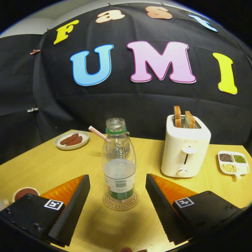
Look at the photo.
The coaster at <119, 207> and the bottle at <119, 164>: distance, in centimetres? Answer in a sentence.
Answer: The coaster at <119, 207> and the bottle at <119, 164> are 14.3 centimeters apart.
I need the actual distance from the point at <42, 109> to the point at <203, 169>, not the on-screen one. Give it in centimetres. Reply in plain English.
Answer: Straight-line distance, the point at <42, 109> to the point at <203, 169>: 123.8 centimeters.
The bottle at <119, 164> and the coaster at <119, 207>: which of them is farther from the lens? Answer in a sentence.
Answer: From the camera's viewpoint, the farther of the bottle at <119, 164> and the coaster at <119, 207> is the coaster.
What distance is the point at <72, 124> from the camera at, in centimetres? Answer in a sentence.
Answer: The scene depth at the point at <72, 124> is 84.3 centimeters.
